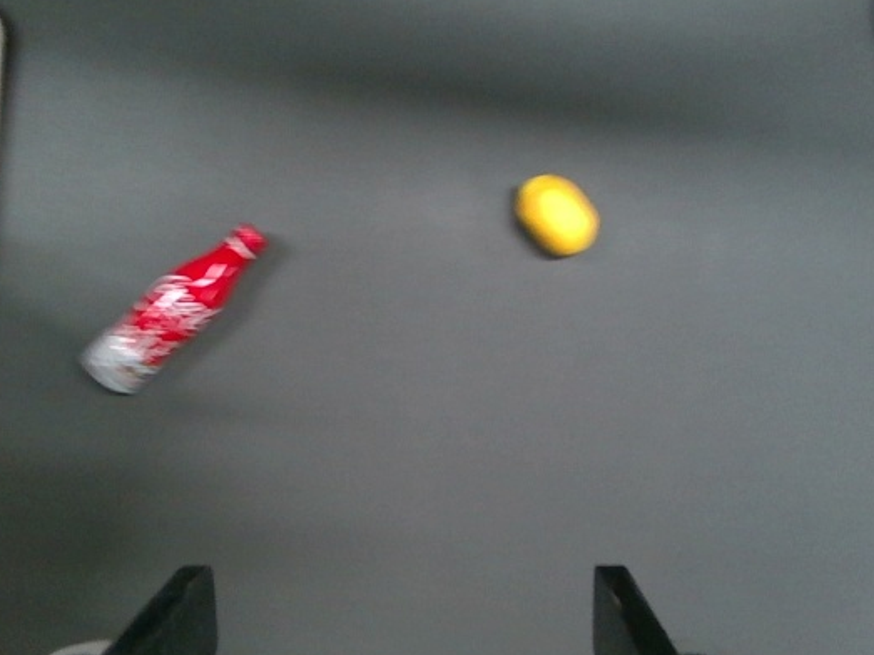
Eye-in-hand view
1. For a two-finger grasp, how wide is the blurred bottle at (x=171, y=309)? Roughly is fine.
6 cm
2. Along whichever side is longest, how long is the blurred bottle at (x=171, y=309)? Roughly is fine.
20 cm
